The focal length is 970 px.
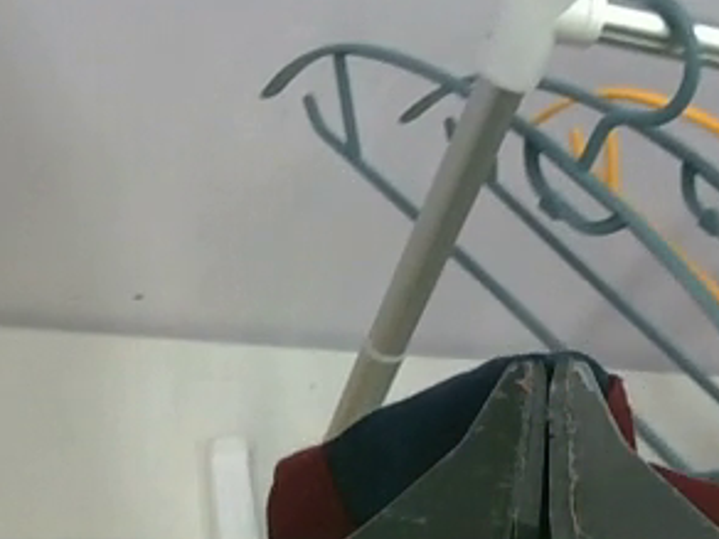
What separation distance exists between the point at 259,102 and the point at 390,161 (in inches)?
4.70

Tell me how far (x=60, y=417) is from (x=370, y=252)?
288 millimetres

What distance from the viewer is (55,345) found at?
0.888 metres

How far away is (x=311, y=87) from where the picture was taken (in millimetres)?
754

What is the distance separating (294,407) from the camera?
2.939 ft

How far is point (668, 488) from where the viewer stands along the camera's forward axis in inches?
3.54

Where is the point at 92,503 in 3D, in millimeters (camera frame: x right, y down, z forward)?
(-200, 179, 787)

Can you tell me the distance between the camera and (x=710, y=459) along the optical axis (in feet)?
3.148

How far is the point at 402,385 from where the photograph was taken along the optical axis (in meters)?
0.942

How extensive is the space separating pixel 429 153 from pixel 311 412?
0.863ft

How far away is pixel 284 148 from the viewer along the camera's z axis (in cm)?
79.2

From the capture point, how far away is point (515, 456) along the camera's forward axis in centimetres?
10.1

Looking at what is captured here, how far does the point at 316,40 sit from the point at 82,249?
0.905ft

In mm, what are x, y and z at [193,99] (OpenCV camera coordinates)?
(-121, -127, 753)

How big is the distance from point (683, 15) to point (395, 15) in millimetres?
382

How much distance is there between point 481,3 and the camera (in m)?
0.711

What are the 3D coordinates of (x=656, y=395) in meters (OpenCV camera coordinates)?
(0.322, 0.138, 1.013)

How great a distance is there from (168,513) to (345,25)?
0.402 meters
